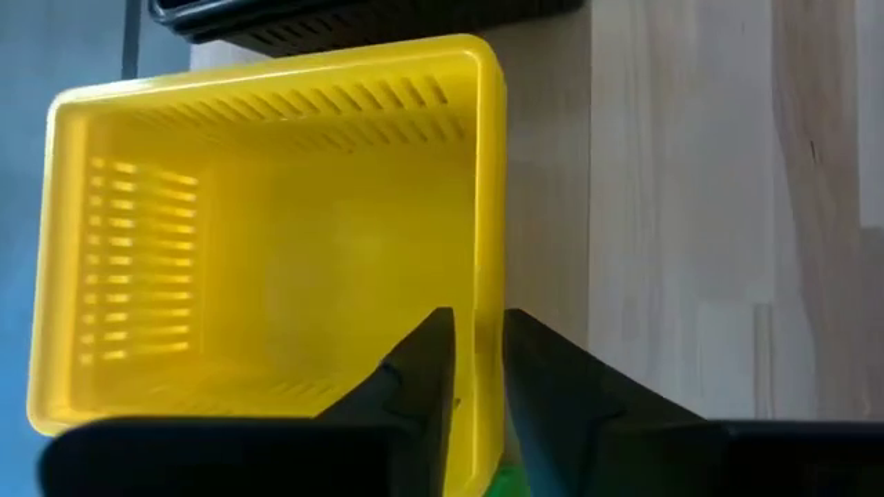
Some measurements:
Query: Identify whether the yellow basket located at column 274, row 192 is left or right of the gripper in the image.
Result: Left.
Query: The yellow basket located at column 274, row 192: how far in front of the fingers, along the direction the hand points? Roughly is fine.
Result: 11 centimetres.
